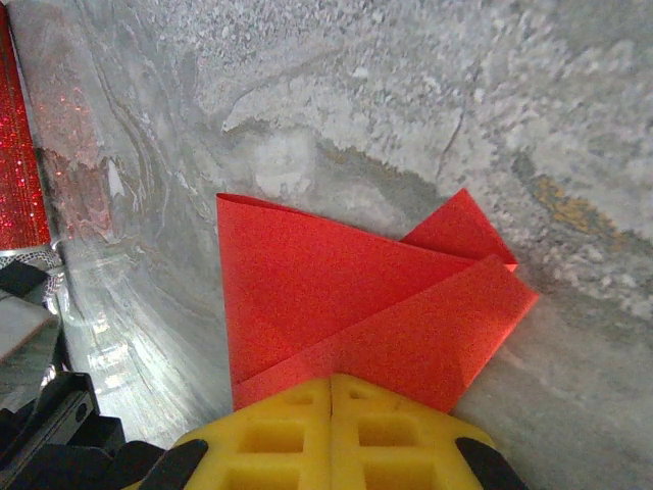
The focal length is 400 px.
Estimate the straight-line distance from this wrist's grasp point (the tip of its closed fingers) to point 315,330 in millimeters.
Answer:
16

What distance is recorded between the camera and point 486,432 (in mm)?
69

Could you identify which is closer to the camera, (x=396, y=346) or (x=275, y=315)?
(x=396, y=346)

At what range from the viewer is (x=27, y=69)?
0.952 feet

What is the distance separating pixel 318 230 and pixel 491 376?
0.143ft

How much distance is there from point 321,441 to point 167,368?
0.150m

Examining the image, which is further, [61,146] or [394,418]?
[61,146]

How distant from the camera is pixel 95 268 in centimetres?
25.9

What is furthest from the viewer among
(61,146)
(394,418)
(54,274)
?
(54,274)

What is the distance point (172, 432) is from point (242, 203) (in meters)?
0.159

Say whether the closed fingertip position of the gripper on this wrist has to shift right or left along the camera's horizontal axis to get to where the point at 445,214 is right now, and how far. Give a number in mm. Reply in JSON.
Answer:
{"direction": "right", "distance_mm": 18}

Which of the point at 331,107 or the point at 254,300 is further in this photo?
the point at 254,300

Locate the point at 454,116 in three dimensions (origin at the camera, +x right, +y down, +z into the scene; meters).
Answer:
(0.020, -0.020, 0.061)

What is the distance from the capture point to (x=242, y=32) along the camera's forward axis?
0.314ft

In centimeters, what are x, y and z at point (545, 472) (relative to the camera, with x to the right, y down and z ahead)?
(3.4, 3.6, 6.2)

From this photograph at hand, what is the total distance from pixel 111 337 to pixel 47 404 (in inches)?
5.79

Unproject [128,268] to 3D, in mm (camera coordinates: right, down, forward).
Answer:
(-103, 12, 205)

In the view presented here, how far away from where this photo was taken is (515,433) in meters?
0.065

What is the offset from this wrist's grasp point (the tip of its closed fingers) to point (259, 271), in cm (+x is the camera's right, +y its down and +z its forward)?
(-1.9, -2.9, 1.1)

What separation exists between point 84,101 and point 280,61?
166 millimetres

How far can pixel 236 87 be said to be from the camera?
0.102m

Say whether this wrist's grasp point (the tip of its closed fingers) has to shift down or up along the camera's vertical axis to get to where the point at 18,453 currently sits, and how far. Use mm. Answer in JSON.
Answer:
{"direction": "down", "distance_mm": 25}

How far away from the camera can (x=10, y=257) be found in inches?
11.83

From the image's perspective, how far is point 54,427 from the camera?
0.411 feet

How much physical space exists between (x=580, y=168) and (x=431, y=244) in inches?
0.99

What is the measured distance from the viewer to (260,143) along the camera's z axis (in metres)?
0.099

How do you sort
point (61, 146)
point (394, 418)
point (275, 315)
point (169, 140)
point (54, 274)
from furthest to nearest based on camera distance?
1. point (54, 274)
2. point (61, 146)
3. point (169, 140)
4. point (275, 315)
5. point (394, 418)
